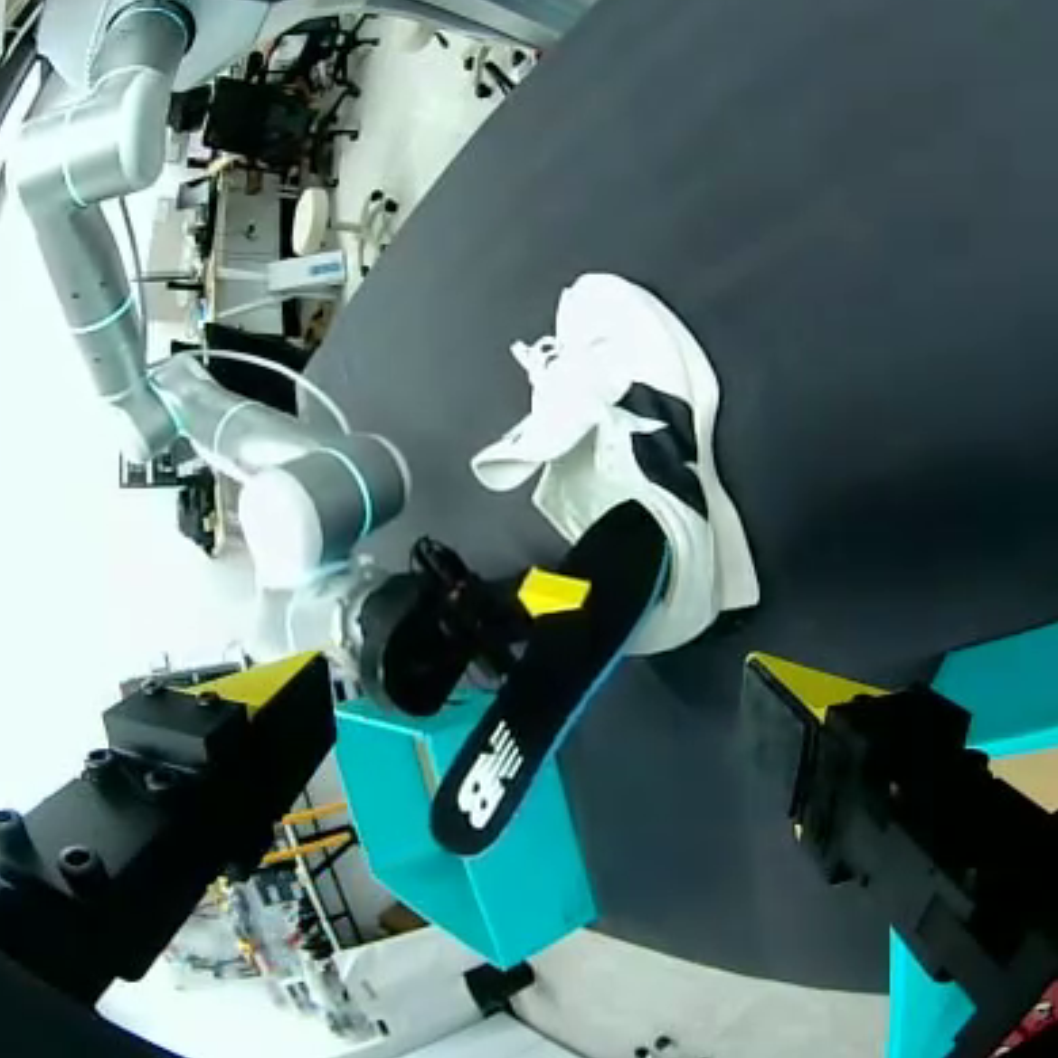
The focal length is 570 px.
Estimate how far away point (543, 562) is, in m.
0.560
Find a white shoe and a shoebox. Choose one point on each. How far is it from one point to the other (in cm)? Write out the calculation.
White shoe: pixel (617, 432), depth ≈ 36.6 cm
Shoebox: pixel (508, 902), depth ≈ 44.8 cm
Gap in the image plane ≈ 47.8 cm
Depth gap = 44.8 - 36.6 = 8.2 cm
Distance = √(gap in the image plane² + depth gap²) = √(47.8² + 8.2²) = 48.5 cm
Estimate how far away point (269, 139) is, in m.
2.749
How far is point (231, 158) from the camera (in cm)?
298.0
